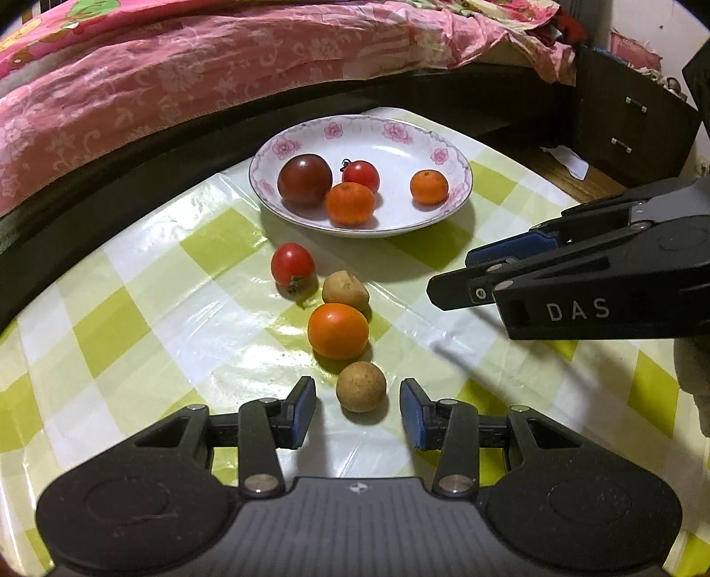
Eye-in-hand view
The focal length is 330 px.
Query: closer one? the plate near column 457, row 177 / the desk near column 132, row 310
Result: The desk
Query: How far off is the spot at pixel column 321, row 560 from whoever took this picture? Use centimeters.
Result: 4.0 centimeters
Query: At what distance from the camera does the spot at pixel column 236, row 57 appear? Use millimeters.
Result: 231 millimeters
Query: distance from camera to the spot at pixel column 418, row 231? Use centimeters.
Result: 25.3 centimeters
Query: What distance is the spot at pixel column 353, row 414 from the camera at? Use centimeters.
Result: 16.9 centimeters
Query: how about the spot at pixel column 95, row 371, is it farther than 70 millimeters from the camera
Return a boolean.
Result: True
